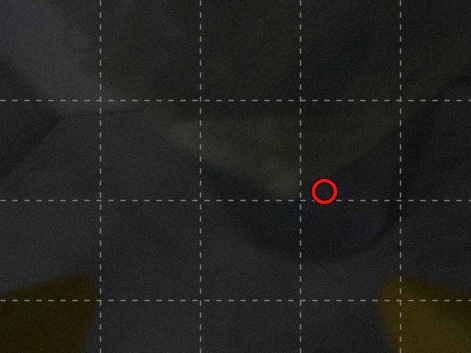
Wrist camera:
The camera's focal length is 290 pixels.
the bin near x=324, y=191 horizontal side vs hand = right
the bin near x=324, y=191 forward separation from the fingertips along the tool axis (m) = 0.102
